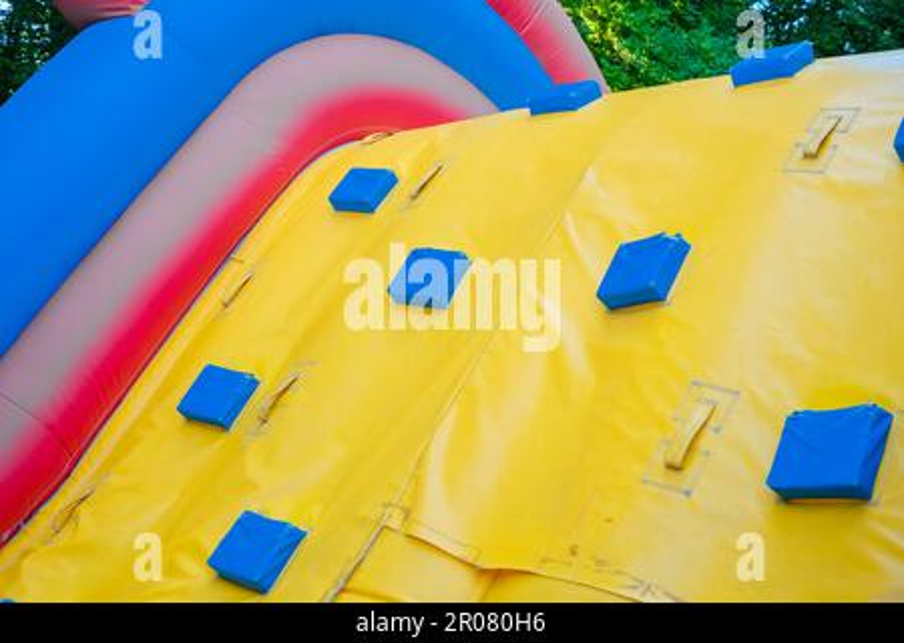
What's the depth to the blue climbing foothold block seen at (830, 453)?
approximately 2.76m
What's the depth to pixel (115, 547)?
approximately 3.59m
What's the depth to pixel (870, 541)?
approximately 2.66m
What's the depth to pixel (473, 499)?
approximately 3.10m
